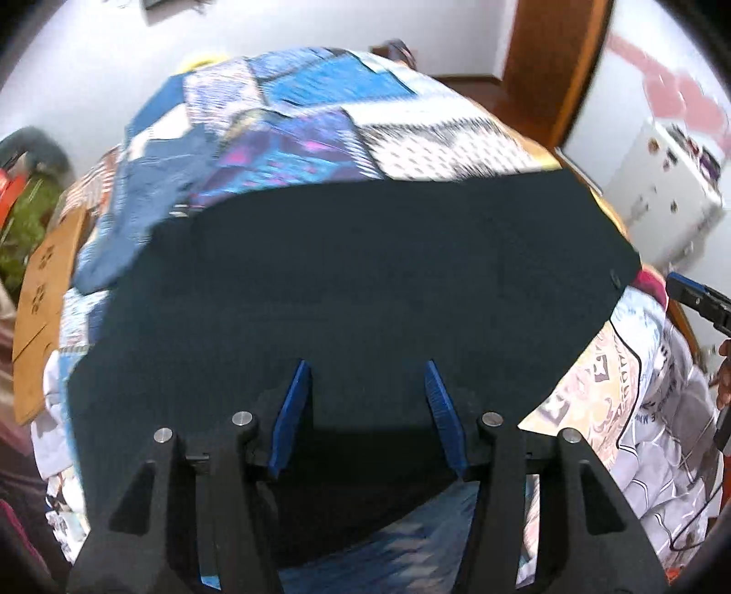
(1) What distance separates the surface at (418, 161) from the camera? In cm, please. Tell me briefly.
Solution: In camera coordinates, the surface at (418, 161) has a depth of 29.2 centimeters.
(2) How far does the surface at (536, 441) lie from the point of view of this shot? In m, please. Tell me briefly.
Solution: The camera is separated from the surface at (536, 441) by 0.063 meters.
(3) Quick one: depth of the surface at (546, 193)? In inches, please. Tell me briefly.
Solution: The depth of the surface at (546, 193) is 9.6 inches.
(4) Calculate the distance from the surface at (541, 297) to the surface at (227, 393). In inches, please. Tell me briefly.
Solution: Taking depth into account, the surface at (541, 297) and the surface at (227, 393) are 7.4 inches apart.
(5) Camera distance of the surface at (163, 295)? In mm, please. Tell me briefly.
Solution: The distance between the lens and the surface at (163, 295) is 144 millimeters.
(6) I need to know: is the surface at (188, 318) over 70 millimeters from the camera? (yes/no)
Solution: yes
